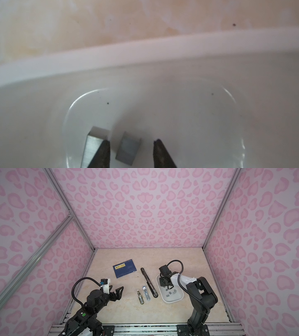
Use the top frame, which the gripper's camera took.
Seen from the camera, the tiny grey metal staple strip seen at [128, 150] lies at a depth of 10 cm.
